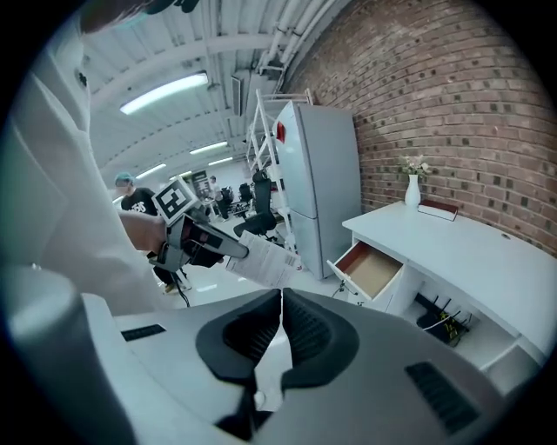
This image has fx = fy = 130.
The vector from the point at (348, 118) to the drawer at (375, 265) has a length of 47.1 inches.
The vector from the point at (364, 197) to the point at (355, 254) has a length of 30.1 inches.
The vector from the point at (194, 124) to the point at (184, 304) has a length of 167.8 inches.
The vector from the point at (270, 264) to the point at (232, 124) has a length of 187.3 inches.
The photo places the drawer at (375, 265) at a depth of 25.2 inches.
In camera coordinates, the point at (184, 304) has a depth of 51.9 inches.
